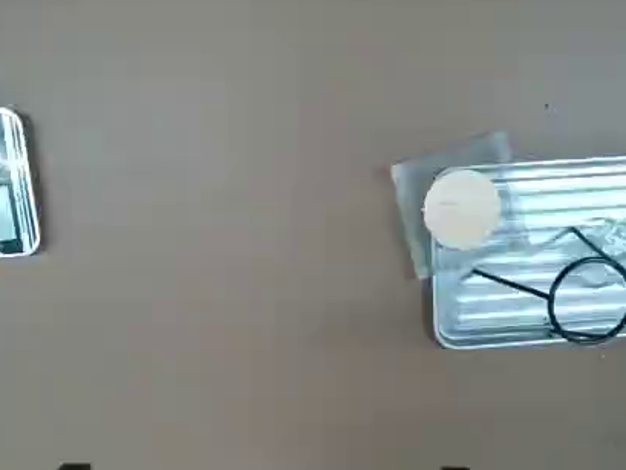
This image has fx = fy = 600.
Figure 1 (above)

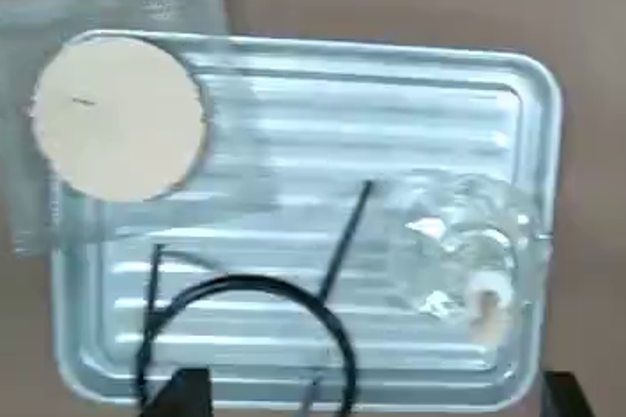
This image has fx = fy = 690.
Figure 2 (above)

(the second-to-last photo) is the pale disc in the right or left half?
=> right
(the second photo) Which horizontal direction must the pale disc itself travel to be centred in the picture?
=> right
